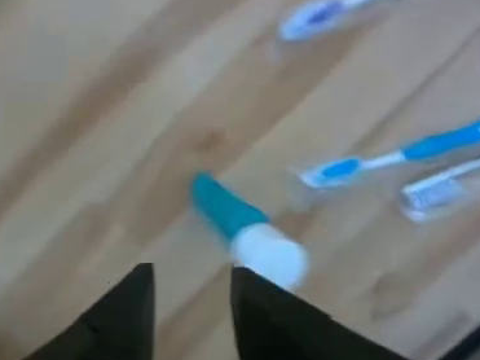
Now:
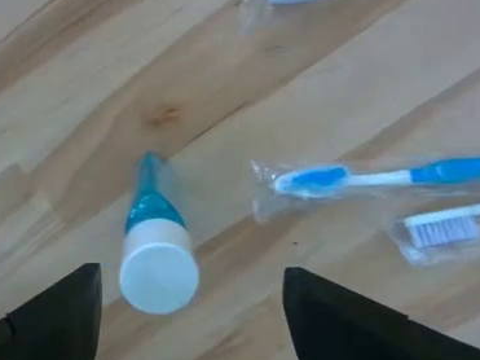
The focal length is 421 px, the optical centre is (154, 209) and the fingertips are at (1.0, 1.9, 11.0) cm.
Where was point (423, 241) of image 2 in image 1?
[422, 203]
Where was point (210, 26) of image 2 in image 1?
[238, 65]
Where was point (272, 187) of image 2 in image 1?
[305, 182]
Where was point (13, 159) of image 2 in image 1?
[88, 199]
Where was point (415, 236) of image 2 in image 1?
[415, 200]
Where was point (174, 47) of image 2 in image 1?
[212, 84]
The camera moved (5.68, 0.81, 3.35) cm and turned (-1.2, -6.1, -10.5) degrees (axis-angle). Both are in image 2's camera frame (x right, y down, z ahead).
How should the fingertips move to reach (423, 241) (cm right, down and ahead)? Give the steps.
In image 1: (422, 203)
Lens distortion: small
Corrected for the turn = (422, 203) rotated by (1.2, 6.1, 10.5) degrees = (486, 250)
Parallax in x = 486 - 423 = 63 px
Pixels from centre = 486 - 154 = 332 px
Depth = (focal length × move right - pixels from centre × move ahead) / parallax = (421 × 5.68 - 332 × 3.35) / 63 = (2391.28 - 1112.2) / 63 = 1279.08 / 63 = 20.3 cm
Right of the camera = (x - centre x) × depth / focal length = (423 - 154) × 20.3 / 421 = 13.0 cm
Down from the camera = (y - centre y) × depth / focal length = (241 - 209) × 20.3 / 421 = 1.5 cm
Offset = (right, down, depth) - fingertips = (13.0, 1.5, 20.3) - (1.0, 1.9, 11.0) = (12.0, -0.4, 9.3) cm
Would closing now pinch that exact spot? no
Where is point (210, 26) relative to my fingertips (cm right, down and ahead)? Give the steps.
In image 1: (238, 65)
Lens distortion: small
Corrected for the turn = (238, 65) rotated by (1.2, 6.1, 10.5) degrees = (313, 73)
Parallax in x = 313 - 210 = 103 px
Pixels from centre = 313 - 154 = 159 px
Depth = (focal length × move right - pixels from centre × move ahead) / parallax = (421 × 5.68 - 159 × 3.35) / 103 = (2391.28 - 532.65) / 103 = 1858.63 / 103 = 18.0 cm
Right of the camera = (x - centre x) × depth / focal length = (210 - 154) × 18.0 / 421 = 2.4 cm
Down from the camera = (y - centre y) × depth / focal length = (26 - 209) × 18.0 / 421 = -7.8 cm
Offset = (right, down, depth) - fingertips = (2.4, -7.8, 18.0) - (1.0, 1.9, 11.0) = (1.4, -9.7, 7.0) cm
Would closing now pinch that exact spot? no
